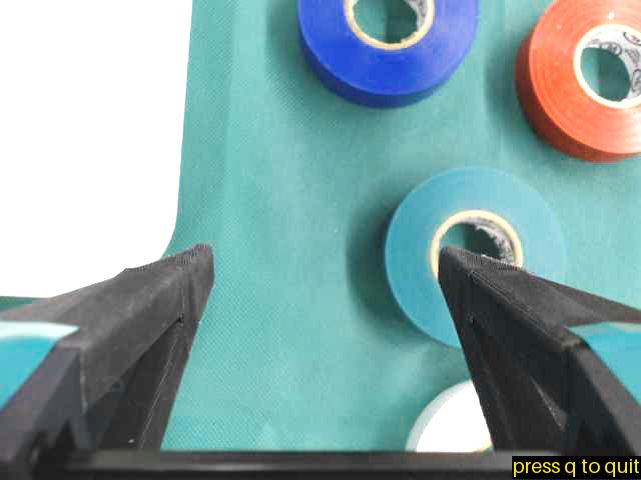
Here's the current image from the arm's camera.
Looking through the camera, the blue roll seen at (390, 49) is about 260 millimetres away.
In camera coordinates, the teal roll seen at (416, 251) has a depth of 251 millimetres.
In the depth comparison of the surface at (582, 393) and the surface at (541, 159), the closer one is the surface at (582, 393).
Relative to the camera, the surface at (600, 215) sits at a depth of 275 millimetres.
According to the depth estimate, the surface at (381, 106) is 272 millimetres from the camera.
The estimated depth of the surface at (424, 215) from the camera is 253 millimetres.
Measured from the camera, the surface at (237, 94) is 272 millimetres away.
